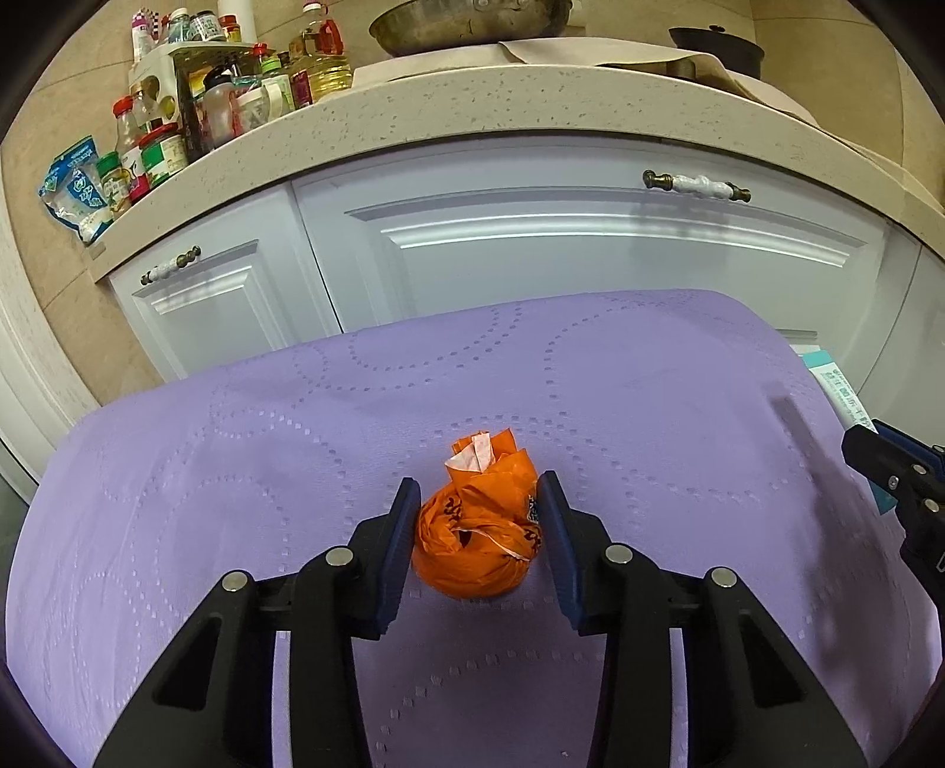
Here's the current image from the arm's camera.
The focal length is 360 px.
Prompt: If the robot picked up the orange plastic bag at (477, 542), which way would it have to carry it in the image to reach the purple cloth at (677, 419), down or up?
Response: up

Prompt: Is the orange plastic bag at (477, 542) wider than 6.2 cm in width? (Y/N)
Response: N

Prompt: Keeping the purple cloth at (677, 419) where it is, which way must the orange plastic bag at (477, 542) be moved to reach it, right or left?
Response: right

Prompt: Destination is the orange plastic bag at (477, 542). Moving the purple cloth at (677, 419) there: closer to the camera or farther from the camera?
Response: closer

